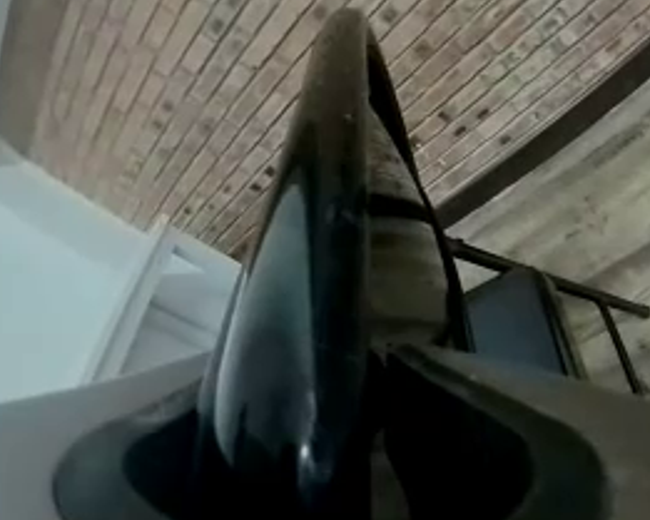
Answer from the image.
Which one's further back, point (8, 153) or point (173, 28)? point (8, 153)
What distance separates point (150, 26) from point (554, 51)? 97.9 cm
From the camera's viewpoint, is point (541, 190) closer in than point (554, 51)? no
